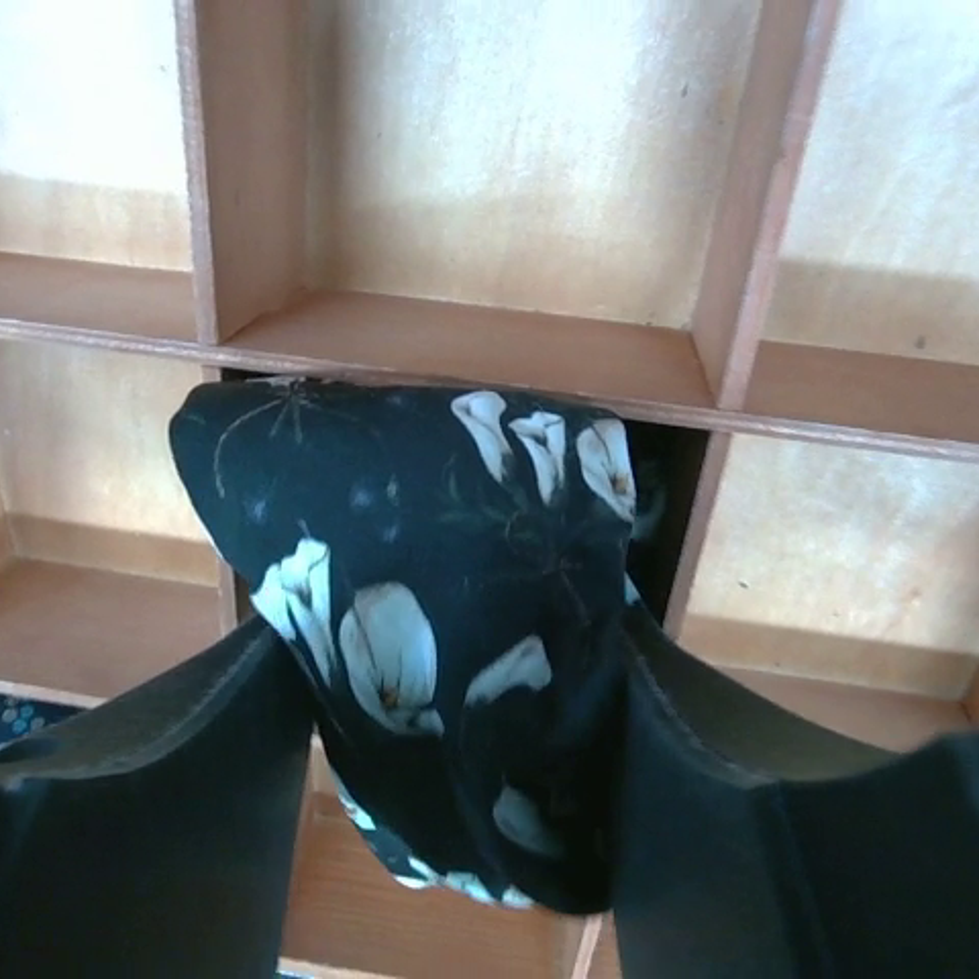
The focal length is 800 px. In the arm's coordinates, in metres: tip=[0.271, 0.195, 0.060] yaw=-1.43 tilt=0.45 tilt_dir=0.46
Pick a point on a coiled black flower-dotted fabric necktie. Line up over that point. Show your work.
Coiled black flower-dotted fabric necktie: pixel (425, 539)
Spot straight below the gripper: (450, 599)
Gap right in the image ~ 0.005 m, ignoring height (the point only appears left of the landing spot because of the viewpoint)
Gap up in the image ~ 0.033 m
Image right, in the arm's axes = (cos(yaw), sin(yaw)) = (cos(-1.43), sin(-1.43)) = (0.140, -0.990)
Image up, in the arm's axes = (-sin(yaw), cos(yaw)) = (0.990, 0.140)
Move = gap right * image right + gap up * image up = 0.005 * (0.140, -0.990) + 0.033 * (0.990, 0.140) = (0.033, 0.000) m
New position = tip + move = (0.271, 0.195) + (0.033, 0.000) = (0.304, 0.195) m
Length of the move = sqrt(0.033**2 + 0.000**2) = 0.033 m
Already lined up (within 0.02 m)? 0.033 >= 0.02, so no
